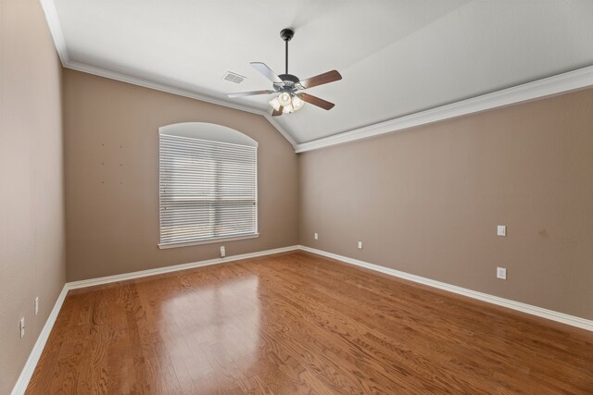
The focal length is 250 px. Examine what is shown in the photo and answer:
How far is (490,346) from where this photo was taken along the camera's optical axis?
2127mm

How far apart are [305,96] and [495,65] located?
2.07m

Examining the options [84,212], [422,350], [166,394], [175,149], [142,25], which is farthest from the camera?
[175,149]

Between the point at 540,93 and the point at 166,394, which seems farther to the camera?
the point at 540,93

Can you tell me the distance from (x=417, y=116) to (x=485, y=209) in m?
1.56

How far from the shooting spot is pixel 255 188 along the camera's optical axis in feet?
16.9

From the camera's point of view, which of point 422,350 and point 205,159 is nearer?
point 422,350

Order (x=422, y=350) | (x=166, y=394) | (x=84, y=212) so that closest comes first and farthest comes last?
1. (x=166, y=394)
2. (x=422, y=350)
3. (x=84, y=212)

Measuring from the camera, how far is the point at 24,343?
5.69ft

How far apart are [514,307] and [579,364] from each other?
0.98 m

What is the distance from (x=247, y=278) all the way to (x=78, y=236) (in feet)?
7.76

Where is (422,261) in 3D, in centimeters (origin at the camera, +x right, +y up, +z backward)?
(187, -95, -369)

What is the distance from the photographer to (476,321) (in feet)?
8.39

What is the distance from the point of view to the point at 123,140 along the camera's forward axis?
3695 mm

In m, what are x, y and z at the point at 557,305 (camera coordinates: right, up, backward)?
(2.71, -1.13, -2.58)

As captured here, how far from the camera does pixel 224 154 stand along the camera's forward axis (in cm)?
470

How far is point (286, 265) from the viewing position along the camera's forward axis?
4.54 meters

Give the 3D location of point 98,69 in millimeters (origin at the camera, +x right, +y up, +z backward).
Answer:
(-2752, 1779, -3447)

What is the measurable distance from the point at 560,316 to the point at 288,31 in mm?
4104

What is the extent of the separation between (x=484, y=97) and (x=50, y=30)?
16.0ft

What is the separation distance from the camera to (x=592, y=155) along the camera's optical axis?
2393 millimetres

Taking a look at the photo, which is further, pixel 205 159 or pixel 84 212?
pixel 205 159

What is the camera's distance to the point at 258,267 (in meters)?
4.41
